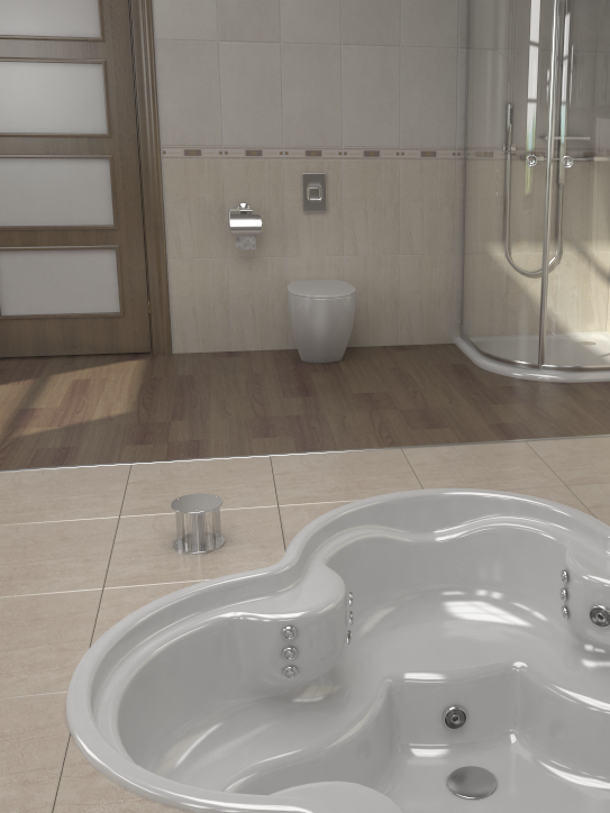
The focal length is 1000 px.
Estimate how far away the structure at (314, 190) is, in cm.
519.4
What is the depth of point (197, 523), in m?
2.906
